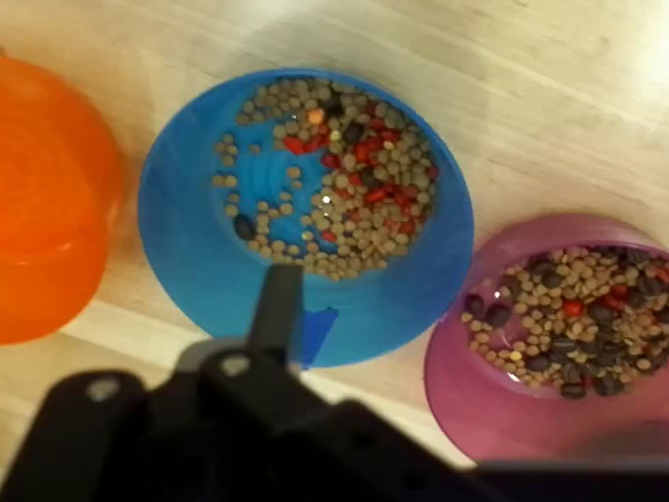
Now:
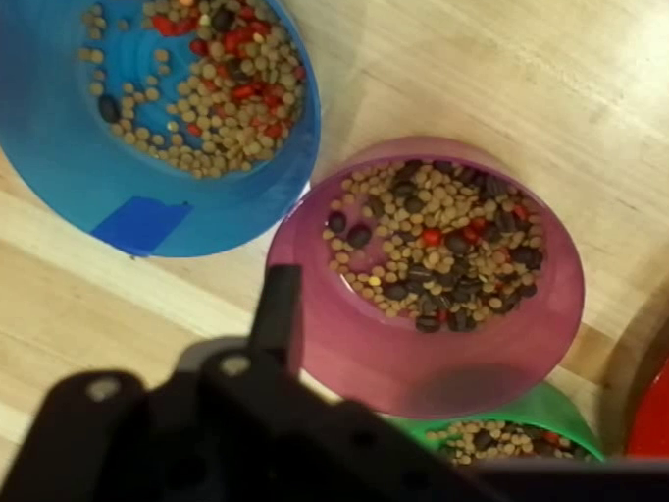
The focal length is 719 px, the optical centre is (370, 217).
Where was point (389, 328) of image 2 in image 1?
[534, 399]
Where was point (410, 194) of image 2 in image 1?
[548, 270]
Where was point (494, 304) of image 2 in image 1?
[642, 364]
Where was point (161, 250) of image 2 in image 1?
[320, 359]
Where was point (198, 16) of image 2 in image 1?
[328, 132]
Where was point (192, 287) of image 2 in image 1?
[333, 383]
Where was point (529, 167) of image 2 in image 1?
[662, 228]
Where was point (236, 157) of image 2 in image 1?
[372, 257]
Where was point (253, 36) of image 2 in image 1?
[384, 144]
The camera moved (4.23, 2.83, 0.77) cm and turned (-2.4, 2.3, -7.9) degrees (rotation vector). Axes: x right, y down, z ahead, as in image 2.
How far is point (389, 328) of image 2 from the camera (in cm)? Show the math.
Same point in image 1: (534, 399)
Lens distortion: small
With the camera's turn undone = (534, 399) rotated by (2.4, -2.3, 7.9) degrees = (479, 385)
Parallax in x = 479 - 389 = 90 px
Pixels from centre = 479 - 370 = 109 px
Depth = (focal length * move right - pixels from centre * move ahead) / parallax = (719 * 4.23 - 109 * 0.77) / 90 = (3041.37 - 83.93) / 90 = 2957.44 / 90 = 32.9 cm
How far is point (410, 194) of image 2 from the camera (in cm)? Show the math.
Same point in image 1: (548, 270)
Lens distortion: small
With the camera's turn undone = (548, 270) rotated by (2.4, -2.3, 7.9) degrees = (511, 261)
Parallax in x = 511 - 410 = 101 px
Pixels from centre = 511 - 370 = 141 px
Depth = (focal length * move right - pixels from centre * move ahead) / parallax = (719 * 4.23 - 141 * 0.77) / 101 = (3041.37 - 108.57) / 101 = 2932.8 / 101 = 29.0 cm
